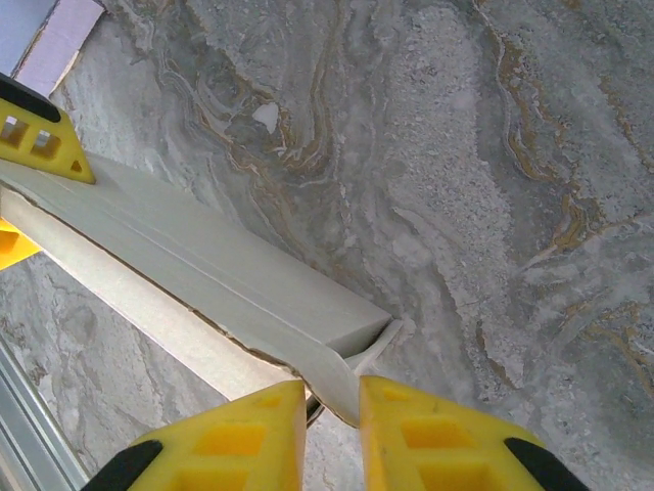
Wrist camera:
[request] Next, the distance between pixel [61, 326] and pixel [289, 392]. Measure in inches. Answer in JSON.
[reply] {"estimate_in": 12.5}
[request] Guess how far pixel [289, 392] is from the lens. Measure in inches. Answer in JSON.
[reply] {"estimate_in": 3.3}
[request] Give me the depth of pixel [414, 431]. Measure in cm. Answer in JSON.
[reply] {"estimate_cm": 7.2}
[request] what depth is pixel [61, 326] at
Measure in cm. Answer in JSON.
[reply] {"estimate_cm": 32.1}
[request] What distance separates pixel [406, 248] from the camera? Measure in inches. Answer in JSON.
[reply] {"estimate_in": 9.3}
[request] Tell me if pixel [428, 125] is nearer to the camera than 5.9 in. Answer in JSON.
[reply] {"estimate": false}
